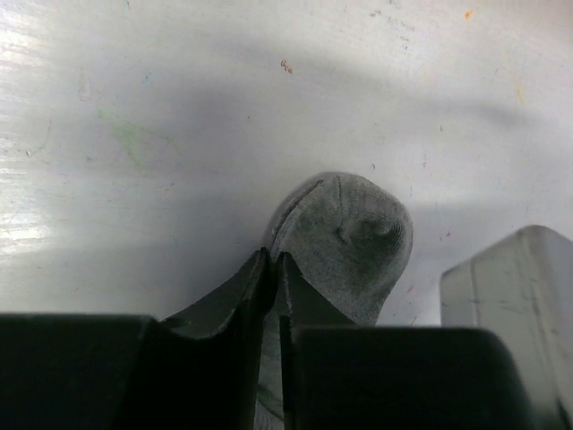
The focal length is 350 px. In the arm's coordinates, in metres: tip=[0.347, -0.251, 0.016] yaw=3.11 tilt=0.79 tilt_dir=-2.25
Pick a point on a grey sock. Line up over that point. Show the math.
Grey sock: pixel (346, 232)
Where the gripper would land: (268, 257)
Gap right in the image: about 0.041 m
Gap up in the image: about 0.005 m
Image right, in the arm's axes = (cos(yaw), sin(yaw)) = (cos(3.11), sin(3.11)) = (-1.000, 0.032)
Image up, in the arm's axes = (-sin(yaw), cos(yaw)) = (-0.032, -1.000)
Move = gap right * image right + gap up * image up = 0.041 * (-1.000, 0.032) + 0.005 * (-0.032, -1.000) = (-0.041, -0.004) m
Goal = tip + move = (0.347, -0.251) + (-0.041, -0.004) = (0.306, -0.255) m
Length of the move = sqrt((-0.041)^2 + (-0.004)^2) = 0.041 m
Lined up before moving (within 0.02 m)? 0.041 >= 0.02, so no
